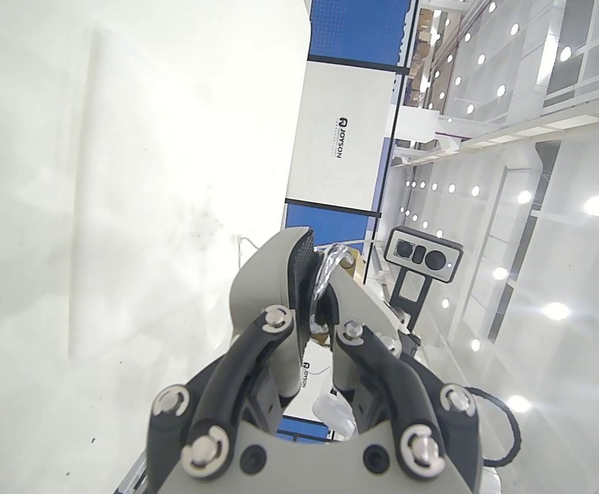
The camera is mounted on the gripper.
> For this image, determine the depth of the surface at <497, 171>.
About 7.70 metres
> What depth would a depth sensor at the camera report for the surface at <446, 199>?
About 9.63 metres
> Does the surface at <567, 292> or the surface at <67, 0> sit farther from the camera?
The surface at <567, 292>
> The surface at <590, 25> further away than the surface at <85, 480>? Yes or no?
Yes
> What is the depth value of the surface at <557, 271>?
About 5.72 metres
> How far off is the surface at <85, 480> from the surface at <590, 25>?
About 9.30 metres
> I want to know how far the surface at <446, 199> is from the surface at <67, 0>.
About 10.91 metres
